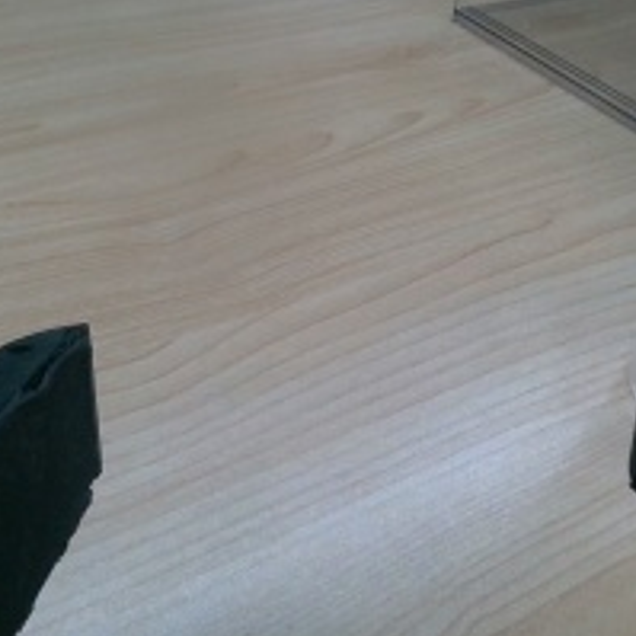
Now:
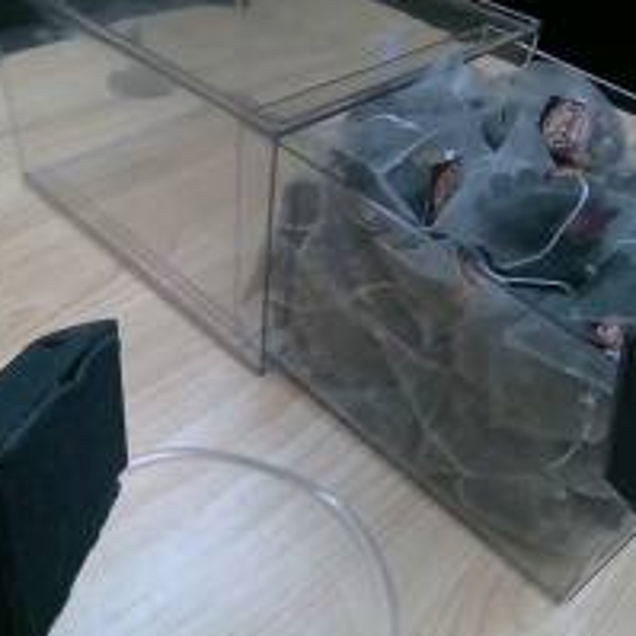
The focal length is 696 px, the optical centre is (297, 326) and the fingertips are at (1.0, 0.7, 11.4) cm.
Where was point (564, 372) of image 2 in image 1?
out of view
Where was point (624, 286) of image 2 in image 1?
out of view
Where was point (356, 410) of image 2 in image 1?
out of view
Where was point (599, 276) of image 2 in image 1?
out of view
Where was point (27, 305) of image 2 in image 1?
[478, 96]
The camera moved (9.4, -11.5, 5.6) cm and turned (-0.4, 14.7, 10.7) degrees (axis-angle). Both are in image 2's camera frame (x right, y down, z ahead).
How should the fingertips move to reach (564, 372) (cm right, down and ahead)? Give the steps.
Same point in image 1: out of view, so can't triangulate
Depth ~ 17.7 cm
Right of the camera = (x - centre x) * depth / focal length = (564 - 297) * 17.7 / 696 = 6.8 cm
Down from the camera = (y - centre y) * depth / focal length = (372 - 326) * 17.7 / 696 = 1.2 cm
From the fingertips = (right, down, depth) - fingertips = (6.8, 1.2, 17.7) - (1.0, 0.7, 11.4) = (5.8, 0.5, 6.3) cm
Would closing now pinch that exact spot? no
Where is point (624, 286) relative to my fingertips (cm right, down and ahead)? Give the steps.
Same point in image 1: out of view, so can't triangulate
Depth ~ 19.2 cm
Right of the camera = (x - centre x) * depth / focal length = (624 - 297) * 19.2 / 696 = 9.0 cm
Down from the camera = (y - centre y) * depth / focal length = (286 - 326) * 19.2 / 696 = -1.1 cm
From the fingertips = (right, down, depth) - fingertips = (9.0, -1.1, 19.2) - (1.0, 0.7, 11.4) = (8.0, -1.8, 7.8) cm
Would closing now pinch that exact spot? no
